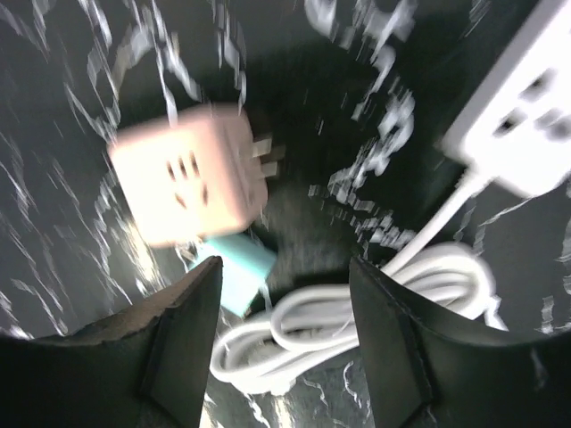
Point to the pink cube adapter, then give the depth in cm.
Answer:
(192, 174), 15.9 cm

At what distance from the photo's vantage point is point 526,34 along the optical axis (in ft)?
0.51

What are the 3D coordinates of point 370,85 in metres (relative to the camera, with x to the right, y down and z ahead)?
(0.044, -0.071, 0.187)

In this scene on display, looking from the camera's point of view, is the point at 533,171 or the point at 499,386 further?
the point at 533,171

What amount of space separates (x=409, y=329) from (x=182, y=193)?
0.12 meters

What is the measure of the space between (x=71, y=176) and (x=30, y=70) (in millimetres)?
68

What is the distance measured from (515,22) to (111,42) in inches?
8.55

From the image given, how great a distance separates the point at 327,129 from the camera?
0.20 meters

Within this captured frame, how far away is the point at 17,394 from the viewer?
4.3 centimetres

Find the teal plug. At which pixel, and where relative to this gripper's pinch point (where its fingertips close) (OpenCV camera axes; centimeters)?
[236,272], offset (-2.9, 1.3, 5.6)

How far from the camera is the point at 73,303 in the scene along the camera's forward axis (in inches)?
10.67

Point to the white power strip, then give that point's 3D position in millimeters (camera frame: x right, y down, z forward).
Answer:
[517,134], at (103, -38, 156)

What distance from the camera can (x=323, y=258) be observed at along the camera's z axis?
0.22 m

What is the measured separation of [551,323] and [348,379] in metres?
0.13

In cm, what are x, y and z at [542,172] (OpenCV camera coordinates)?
(11.6, -2.1, 15.8)

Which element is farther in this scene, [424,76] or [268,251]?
[268,251]

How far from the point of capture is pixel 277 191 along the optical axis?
21.5 cm

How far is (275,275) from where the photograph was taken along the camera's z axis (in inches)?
9.17

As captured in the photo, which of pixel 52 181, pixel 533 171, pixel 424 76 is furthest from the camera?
pixel 52 181

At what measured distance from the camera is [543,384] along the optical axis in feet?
0.14
